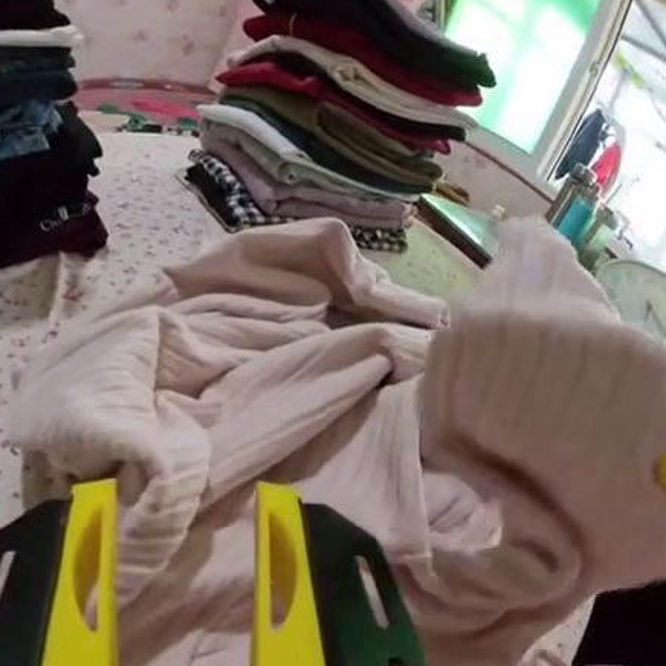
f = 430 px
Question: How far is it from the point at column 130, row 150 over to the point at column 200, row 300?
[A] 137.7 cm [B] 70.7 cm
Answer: B

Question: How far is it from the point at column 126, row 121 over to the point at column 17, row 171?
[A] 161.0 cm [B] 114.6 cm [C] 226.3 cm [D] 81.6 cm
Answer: B

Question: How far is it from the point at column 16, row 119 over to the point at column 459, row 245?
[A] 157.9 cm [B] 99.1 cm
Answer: B

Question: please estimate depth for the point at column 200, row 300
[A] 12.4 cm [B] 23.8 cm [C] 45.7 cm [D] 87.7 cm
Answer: C

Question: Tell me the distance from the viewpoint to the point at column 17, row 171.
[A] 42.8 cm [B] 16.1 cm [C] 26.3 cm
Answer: A

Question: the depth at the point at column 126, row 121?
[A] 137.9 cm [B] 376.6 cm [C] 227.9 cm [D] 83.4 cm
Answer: A

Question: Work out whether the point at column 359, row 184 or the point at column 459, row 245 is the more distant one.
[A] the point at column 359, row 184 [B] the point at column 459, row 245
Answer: B

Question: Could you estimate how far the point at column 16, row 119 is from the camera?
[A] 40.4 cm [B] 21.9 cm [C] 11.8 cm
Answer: A

